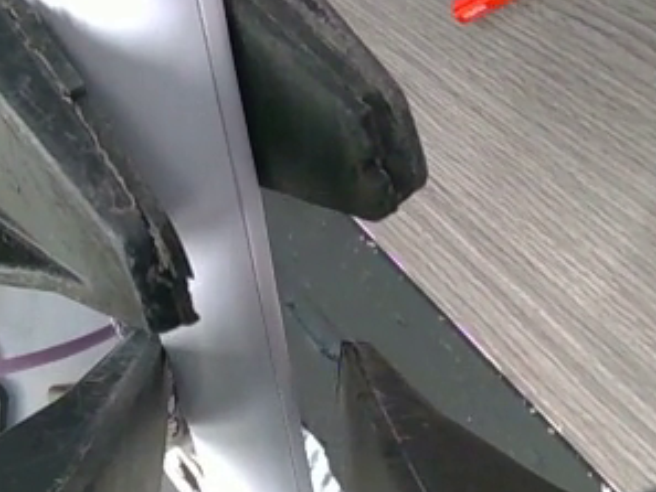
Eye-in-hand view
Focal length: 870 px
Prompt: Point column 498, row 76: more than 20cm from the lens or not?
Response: Yes.

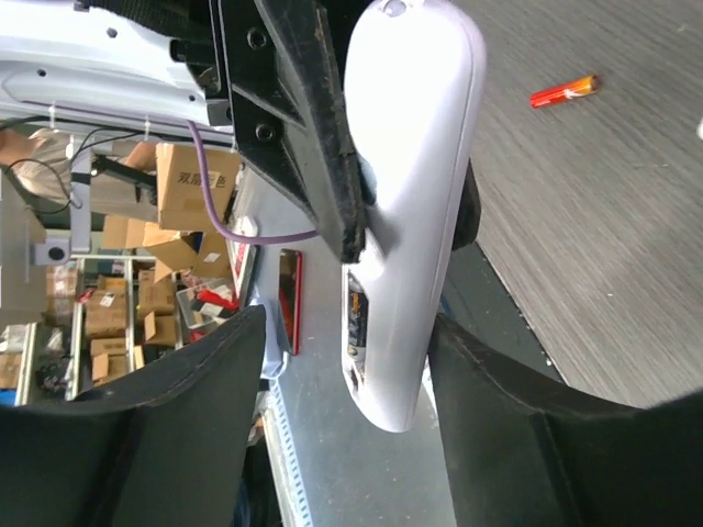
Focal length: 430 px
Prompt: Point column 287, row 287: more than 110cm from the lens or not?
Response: No.

